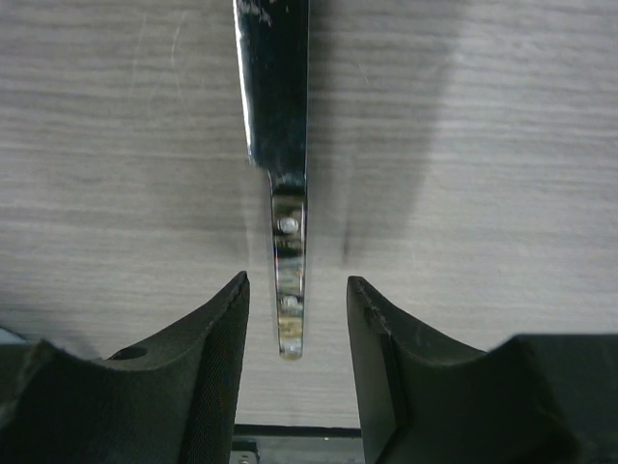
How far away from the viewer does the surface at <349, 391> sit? 25.5 centimeters.
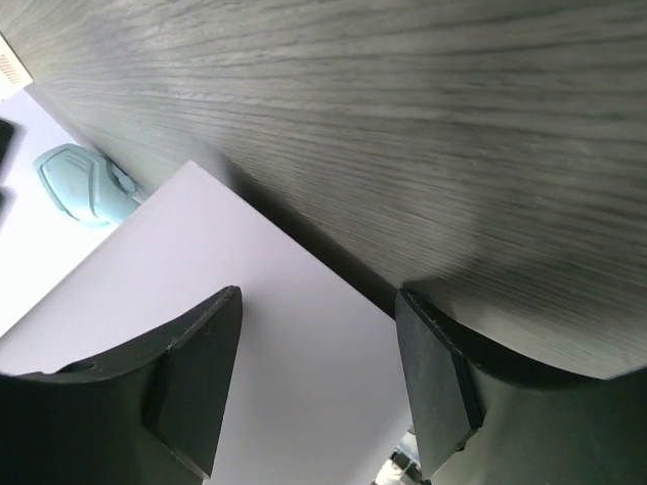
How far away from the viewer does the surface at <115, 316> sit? 15.4 centimeters.
